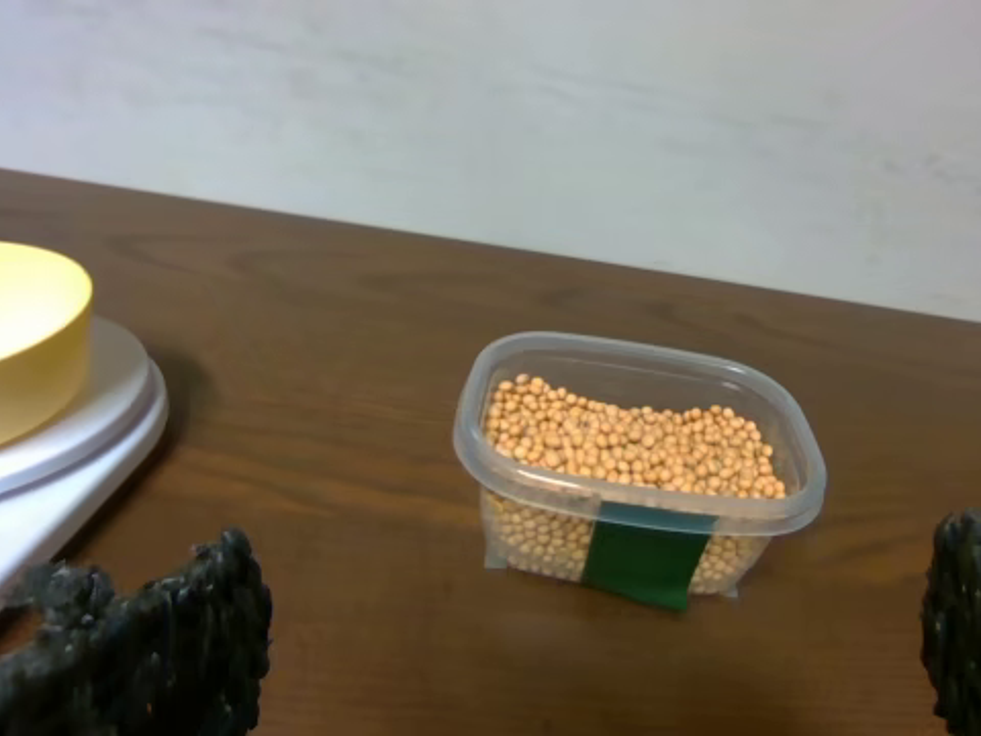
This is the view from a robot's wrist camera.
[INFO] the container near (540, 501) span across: 0.150 metres.
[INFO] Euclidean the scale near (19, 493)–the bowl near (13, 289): 0.103 metres.
